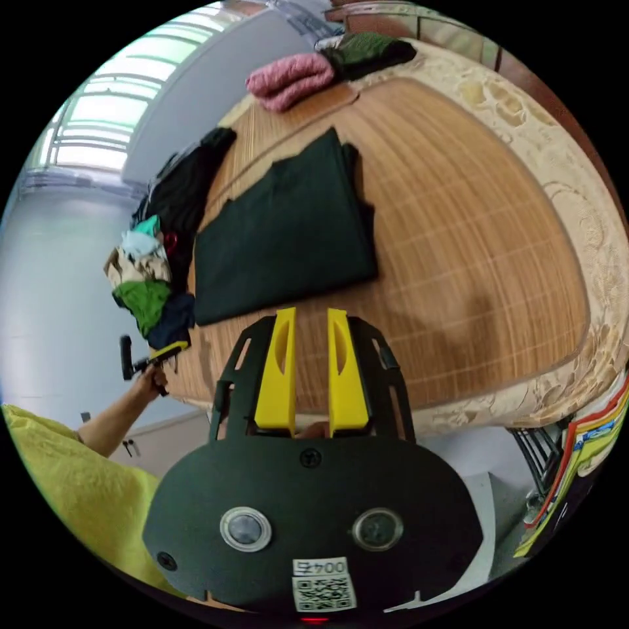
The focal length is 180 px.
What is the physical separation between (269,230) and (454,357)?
396 mm

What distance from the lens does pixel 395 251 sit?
24.1 centimetres

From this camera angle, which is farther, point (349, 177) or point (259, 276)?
point (259, 276)

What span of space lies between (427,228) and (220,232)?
1.683 ft

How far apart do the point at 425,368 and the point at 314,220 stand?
0.956 ft

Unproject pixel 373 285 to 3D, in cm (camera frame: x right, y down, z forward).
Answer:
(8.6, -5.0, 25.8)

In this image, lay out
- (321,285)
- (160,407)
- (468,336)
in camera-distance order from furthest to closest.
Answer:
(160,407)
(321,285)
(468,336)

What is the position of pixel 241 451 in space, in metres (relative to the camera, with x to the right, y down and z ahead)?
(-0.023, 0.041, 0.045)

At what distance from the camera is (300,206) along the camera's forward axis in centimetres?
30.5

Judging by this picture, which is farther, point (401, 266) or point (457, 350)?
point (401, 266)

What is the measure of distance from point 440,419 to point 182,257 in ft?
2.901

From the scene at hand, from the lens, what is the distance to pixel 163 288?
0.555 m

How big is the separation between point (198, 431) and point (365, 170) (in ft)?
8.006

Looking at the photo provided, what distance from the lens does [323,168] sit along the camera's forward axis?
274mm

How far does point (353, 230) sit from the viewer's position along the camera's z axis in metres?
0.257

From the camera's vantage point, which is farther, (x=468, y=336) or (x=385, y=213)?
(x=385, y=213)

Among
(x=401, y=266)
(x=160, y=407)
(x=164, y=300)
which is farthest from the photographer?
(x=160, y=407)

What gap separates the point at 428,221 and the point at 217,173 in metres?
0.780

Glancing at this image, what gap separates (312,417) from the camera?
308 millimetres

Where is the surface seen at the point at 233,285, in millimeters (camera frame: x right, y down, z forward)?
(-199, -83, 413)

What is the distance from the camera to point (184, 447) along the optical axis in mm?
1294

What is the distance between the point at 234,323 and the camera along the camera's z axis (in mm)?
434

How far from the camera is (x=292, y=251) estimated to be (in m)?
0.317
